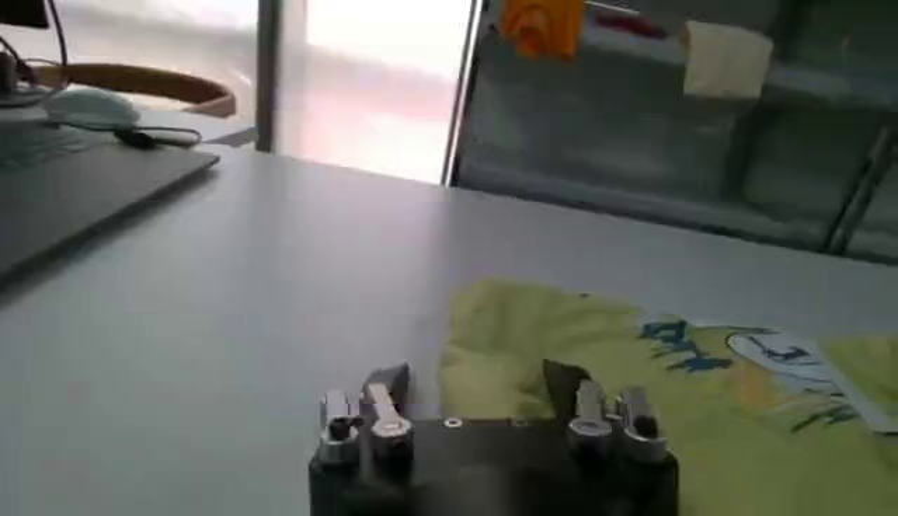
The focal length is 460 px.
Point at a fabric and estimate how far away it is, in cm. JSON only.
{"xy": [731, 51], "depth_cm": 107.6}
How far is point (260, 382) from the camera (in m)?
0.207
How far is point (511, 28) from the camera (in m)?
1.054
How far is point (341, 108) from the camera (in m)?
1.699
